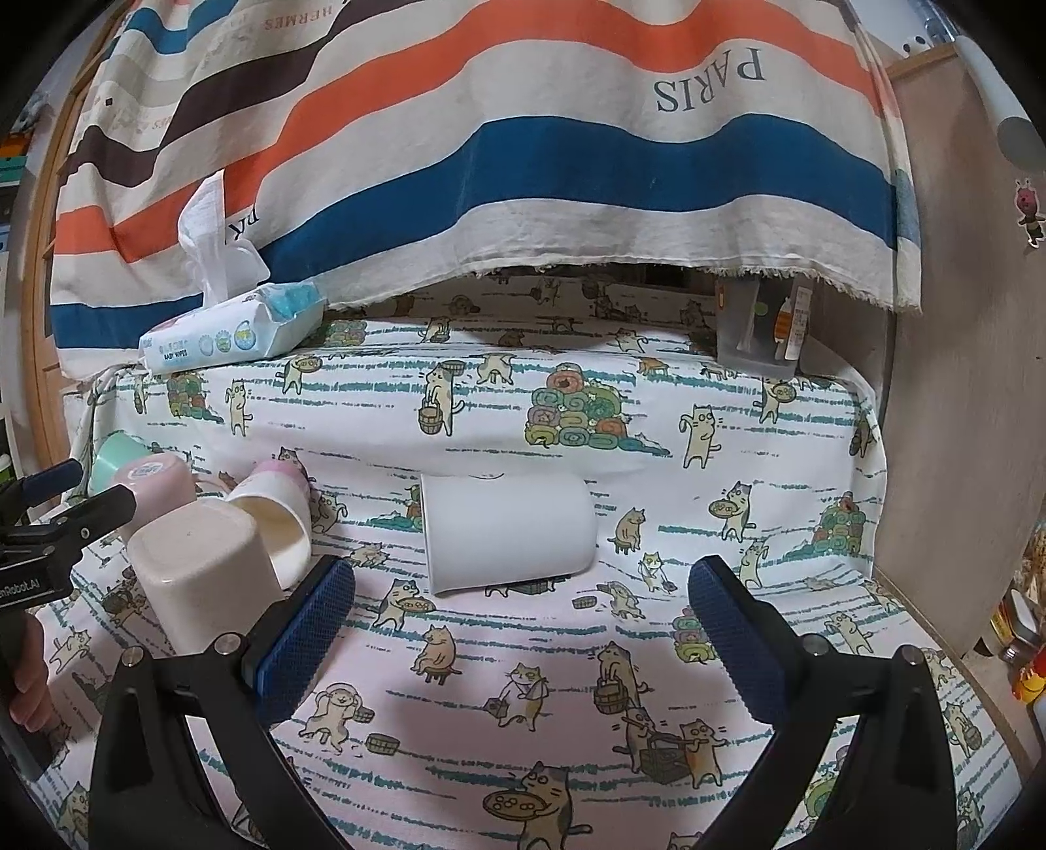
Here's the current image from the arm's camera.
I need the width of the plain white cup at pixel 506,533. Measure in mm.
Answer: approx. 76 mm
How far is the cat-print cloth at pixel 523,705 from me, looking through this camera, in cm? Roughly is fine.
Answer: approx. 18 cm
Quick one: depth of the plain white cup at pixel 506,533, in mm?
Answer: approx. 241 mm
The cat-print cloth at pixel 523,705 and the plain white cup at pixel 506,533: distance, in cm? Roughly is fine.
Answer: approx. 10 cm
